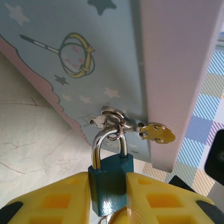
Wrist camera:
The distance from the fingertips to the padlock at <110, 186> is 5 millimeters.
